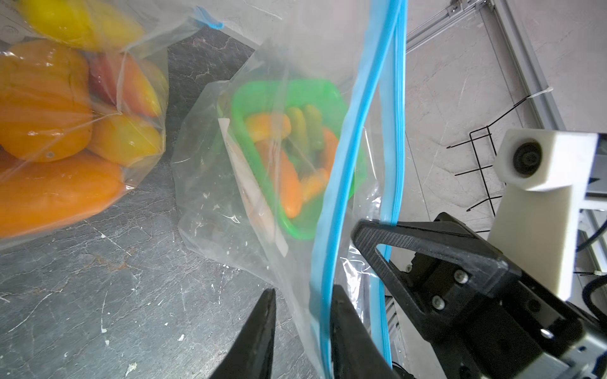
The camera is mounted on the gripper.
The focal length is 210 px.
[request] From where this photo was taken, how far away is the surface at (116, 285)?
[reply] 25 centimeters
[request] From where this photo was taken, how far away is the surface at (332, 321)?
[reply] 8 centimeters
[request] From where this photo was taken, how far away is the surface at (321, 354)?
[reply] 8 centimeters
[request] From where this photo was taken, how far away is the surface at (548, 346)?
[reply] 10 centimeters
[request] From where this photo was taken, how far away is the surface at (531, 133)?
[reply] 12 centimeters
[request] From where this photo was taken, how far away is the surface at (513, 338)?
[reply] 11 centimeters
